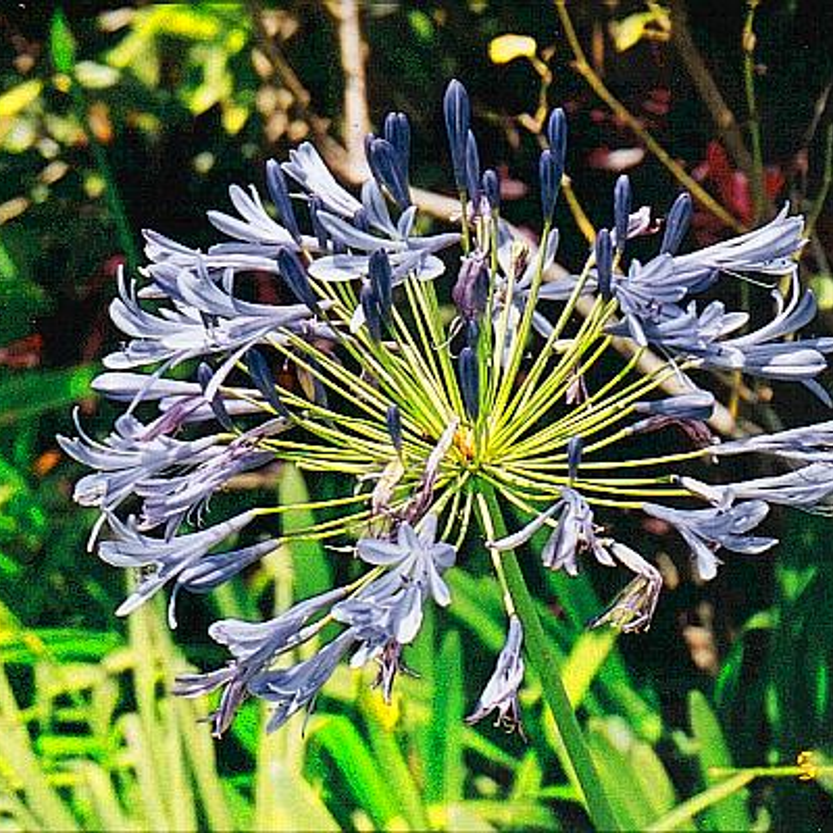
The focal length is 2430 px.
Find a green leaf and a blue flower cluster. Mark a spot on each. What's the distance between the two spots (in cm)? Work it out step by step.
Green leaf: at (446, 725), depth: about 97.6 cm
Blue flower cluster: at (436, 407), depth: about 59.4 cm
Offset across the image: about 12.6 cm
Depth offset = 97.6 - 59.4 = 38.2 cm
Straight-line distance = sqrt(offset across the image^2 + depth offset^2) = sqrt(12.6^2 + 38.2^2) = 40.2 cm
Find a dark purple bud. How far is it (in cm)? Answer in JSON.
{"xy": [457, 130], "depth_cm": 58.2}
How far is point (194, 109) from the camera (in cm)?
115.1
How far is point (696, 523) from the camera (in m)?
0.57
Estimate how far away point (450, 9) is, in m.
1.11
